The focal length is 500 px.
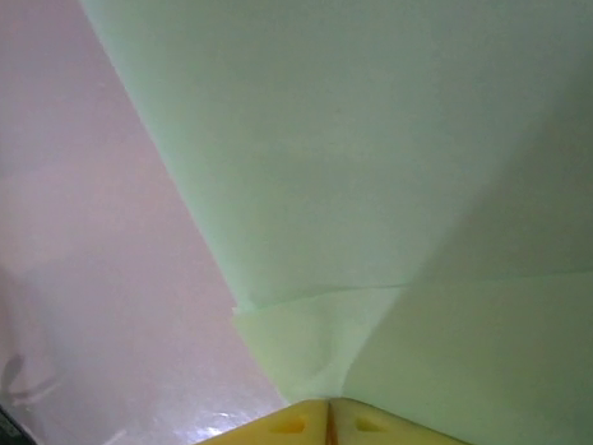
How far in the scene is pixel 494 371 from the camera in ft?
0.21

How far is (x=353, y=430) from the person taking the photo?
0.07 m

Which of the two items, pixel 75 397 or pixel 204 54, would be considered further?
pixel 75 397

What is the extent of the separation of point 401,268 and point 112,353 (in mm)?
125

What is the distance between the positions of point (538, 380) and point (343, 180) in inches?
1.42

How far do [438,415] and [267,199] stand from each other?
0.04 m

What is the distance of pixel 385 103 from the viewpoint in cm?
6.1

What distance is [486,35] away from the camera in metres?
0.05

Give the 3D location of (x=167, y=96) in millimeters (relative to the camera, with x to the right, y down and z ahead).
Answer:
(-23, -22, 90)

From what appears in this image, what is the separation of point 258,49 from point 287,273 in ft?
0.12

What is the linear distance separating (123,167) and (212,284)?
0.03 metres

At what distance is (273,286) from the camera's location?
3.53 inches

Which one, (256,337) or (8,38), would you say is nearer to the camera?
(256,337)

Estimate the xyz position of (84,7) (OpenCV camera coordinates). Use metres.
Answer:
(-0.040, -0.041, 0.098)

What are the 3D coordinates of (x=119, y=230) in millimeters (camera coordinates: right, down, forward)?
(-43, 2, 124)

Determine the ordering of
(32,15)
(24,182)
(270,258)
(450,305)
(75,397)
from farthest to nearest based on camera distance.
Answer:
(75,397) > (24,182) > (32,15) > (270,258) > (450,305)

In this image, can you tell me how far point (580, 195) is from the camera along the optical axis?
0.05 meters

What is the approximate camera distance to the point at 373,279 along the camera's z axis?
73 millimetres

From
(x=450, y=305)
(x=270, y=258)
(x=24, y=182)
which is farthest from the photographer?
(x=24, y=182)

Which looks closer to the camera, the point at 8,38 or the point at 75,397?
the point at 8,38

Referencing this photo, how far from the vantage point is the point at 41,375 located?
0.808ft

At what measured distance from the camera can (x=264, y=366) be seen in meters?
0.10

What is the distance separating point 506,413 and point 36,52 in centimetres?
12.1
